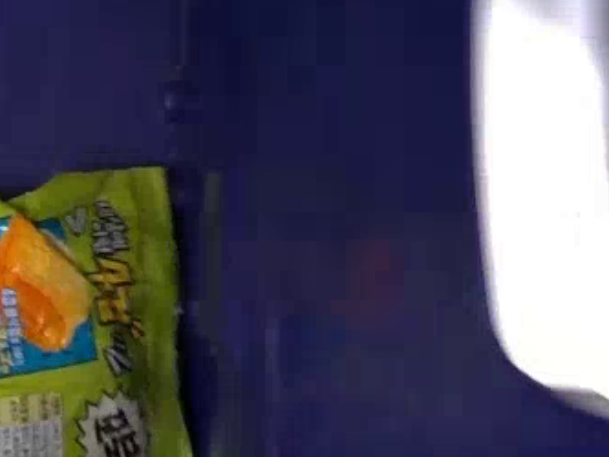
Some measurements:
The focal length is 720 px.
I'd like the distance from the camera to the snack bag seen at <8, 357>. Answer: 29.8 centimetres
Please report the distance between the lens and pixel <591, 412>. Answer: 13.9 centimetres
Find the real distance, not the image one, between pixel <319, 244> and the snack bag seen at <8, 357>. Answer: 15.3 centimetres
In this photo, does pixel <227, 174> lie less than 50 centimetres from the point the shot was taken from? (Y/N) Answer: Y
